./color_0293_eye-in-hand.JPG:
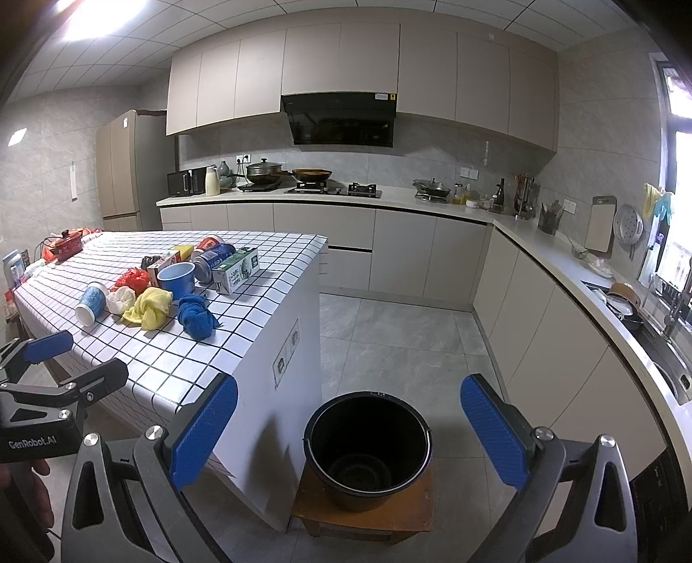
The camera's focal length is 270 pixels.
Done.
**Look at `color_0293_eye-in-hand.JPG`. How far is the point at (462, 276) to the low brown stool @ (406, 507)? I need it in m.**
roughly 1.73 m

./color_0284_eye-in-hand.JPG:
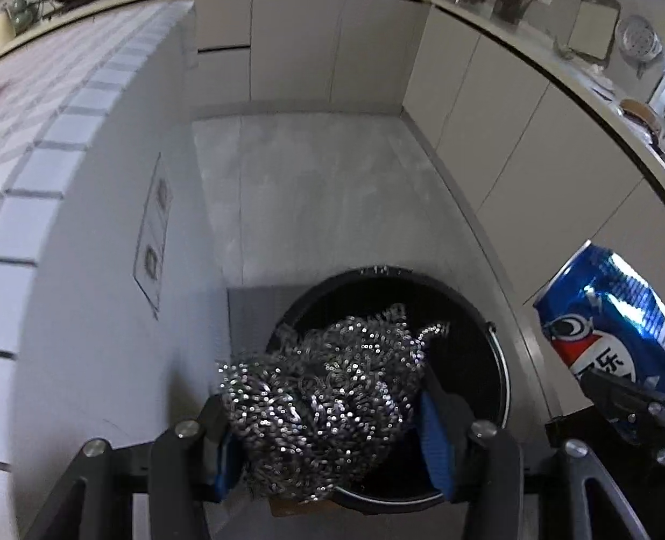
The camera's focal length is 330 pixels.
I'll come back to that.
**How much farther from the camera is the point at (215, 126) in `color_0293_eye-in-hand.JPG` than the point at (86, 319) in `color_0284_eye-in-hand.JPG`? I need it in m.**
1.80 m

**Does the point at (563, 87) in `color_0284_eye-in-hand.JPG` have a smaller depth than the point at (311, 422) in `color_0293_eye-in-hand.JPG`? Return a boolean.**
false

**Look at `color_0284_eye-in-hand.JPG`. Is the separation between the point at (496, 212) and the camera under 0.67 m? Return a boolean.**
false

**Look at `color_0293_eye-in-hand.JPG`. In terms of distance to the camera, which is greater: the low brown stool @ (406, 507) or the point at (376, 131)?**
the point at (376, 131)

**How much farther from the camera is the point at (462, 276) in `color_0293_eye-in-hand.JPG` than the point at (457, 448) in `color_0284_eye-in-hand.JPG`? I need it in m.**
1.84 m

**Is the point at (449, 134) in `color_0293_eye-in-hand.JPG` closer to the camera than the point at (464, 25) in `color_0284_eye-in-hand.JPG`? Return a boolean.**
false

